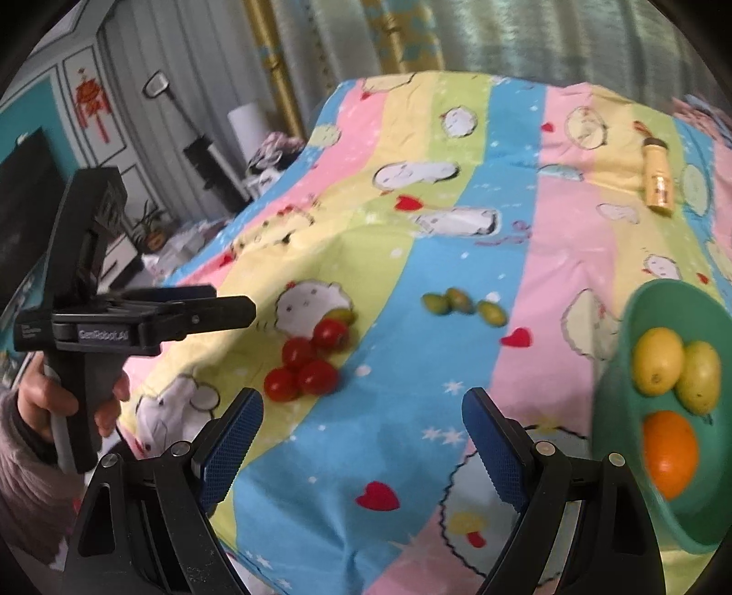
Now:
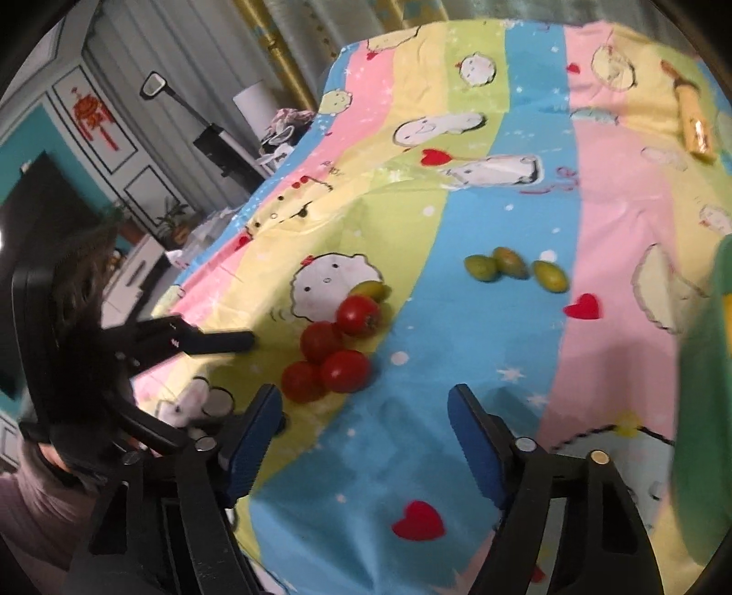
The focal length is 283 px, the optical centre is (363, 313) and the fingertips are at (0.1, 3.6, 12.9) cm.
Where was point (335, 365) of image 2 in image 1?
[309, 373]
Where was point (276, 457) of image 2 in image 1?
[257, 446]
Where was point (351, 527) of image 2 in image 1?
[322, 500]
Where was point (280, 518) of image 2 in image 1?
[261, 490]
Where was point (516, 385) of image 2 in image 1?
[455, 395]
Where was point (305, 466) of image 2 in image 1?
[282, 452]
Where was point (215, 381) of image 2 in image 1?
[203, 378]
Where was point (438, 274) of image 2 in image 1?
[399, 307]
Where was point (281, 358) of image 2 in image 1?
[263, 364]
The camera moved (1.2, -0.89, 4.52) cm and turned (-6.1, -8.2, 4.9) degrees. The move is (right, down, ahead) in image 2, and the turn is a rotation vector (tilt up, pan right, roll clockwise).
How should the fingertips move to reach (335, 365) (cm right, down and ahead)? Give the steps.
Same point in image 1: (309, 373)
Lens distortion: small
Corrected for the turn = (309, 373) rotated by (6.1, 8.2, -4.9) degrees = (355, 344)
Disparity in y = 344 - 365 = -21 px
Pixels from centre = 344 - 313 = 31 px
Depth = (focal length × move down - pixels from centre × move ahead) / disparity = (283 × (-0.89) - 31 × 4.52) / (-21) = (-251.87 - 140.12) / (-21) = -391.99 / (-21) = 18.7 cm
Right of the camera = (x - centre x) × depth / focal length = (335 - 363) × 18.7 / 283 = -1.9 cm
Down from the camera = (y - centre y) × depth / focal length = (365 - 313) × 18.7 / 283 = 3.4 cm
From the fingertips = (right, down, depth) - fingertips = (-1.9, 3.4, 18.7) - (0.1, 3.6, 12.9) = (-2.0, -0.2, 5.8) cm
Between the fingers? no
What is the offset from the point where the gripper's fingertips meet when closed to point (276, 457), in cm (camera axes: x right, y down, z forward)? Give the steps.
Same point in image 1: (257, 446)
Lens distortion: large, but it has little effect on this depth
Corrected for the turn = (257, 446) rotated by (6.1, 8.2, -4.9) degrees = (314, 413)
Disparity in y = 413 - 457 = -44 px
Pixels from centre = 413 - 313 = 100 px
Depth = (focal length × move down - pixels from centre × move ahead) / disparity = (283 × (-0.89) - 100 × 4.52) / (-44) = (-251.87 - 452) / (-44) = -703.87 / (-44) = 16.0 cm
Right of the camera ≈ -5.6 cm
Down from the camera ≈ 9.3 cm
From the fingertips = (right, down, depth) - fingertips = (-5.6, 9.3, 16.0) - (0.1, 3.6, 12.9) = (-5.7, 5.7, 3.1) cm
Between the fingers? no
